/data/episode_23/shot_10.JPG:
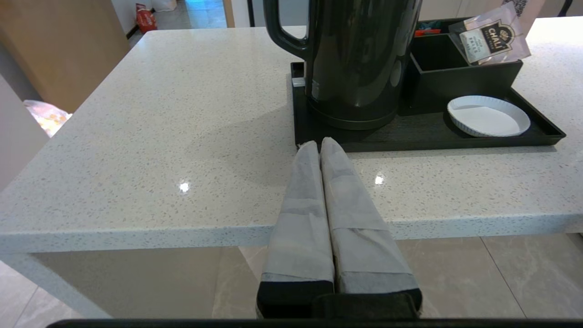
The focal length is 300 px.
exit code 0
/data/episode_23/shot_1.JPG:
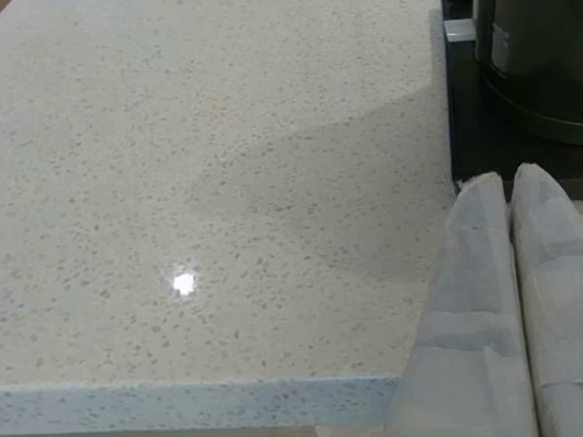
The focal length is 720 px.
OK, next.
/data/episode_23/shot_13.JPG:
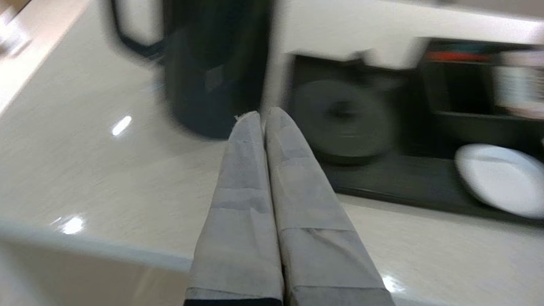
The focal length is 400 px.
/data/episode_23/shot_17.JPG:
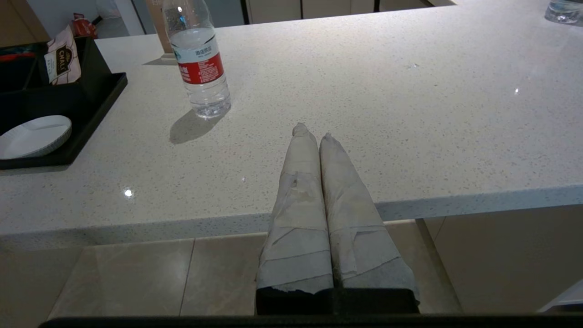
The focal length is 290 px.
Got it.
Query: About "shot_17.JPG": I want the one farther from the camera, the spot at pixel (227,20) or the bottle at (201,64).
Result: the spot at pixel (227,20)
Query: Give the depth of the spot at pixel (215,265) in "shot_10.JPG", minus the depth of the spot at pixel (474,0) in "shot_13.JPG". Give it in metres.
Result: -0.804m
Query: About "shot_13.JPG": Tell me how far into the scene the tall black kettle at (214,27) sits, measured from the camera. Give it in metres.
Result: around 0.360m
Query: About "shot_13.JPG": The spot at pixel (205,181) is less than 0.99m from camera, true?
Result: yes
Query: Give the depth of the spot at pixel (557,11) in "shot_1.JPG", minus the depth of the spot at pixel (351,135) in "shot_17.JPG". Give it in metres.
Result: -0.072m
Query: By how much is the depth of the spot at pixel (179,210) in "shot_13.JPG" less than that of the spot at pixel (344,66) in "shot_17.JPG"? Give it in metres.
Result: 0.135m
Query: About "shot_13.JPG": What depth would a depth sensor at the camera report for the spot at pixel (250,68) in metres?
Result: around 0.414m
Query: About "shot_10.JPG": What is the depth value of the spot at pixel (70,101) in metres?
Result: around 1.360m
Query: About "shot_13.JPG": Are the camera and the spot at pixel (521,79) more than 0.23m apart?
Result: yes
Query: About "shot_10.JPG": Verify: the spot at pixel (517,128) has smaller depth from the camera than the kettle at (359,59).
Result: no
